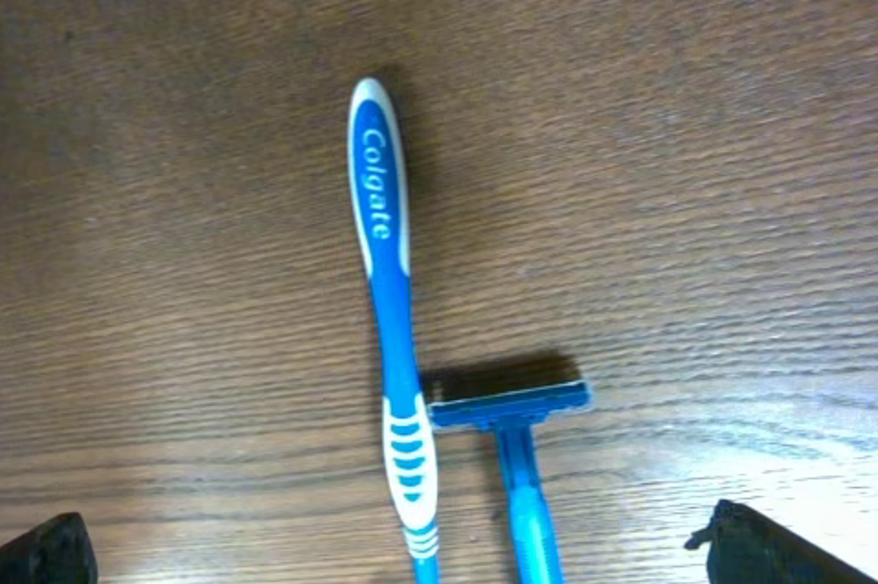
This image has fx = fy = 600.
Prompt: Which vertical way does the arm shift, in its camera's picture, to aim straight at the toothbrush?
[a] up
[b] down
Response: [a] up

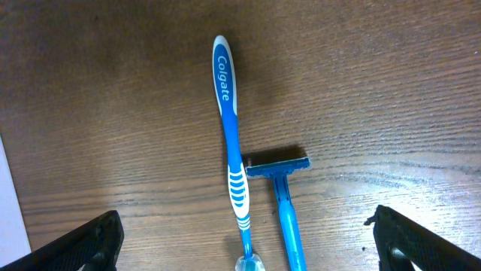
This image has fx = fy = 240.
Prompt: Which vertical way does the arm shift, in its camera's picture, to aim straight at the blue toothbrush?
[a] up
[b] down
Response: [a] up

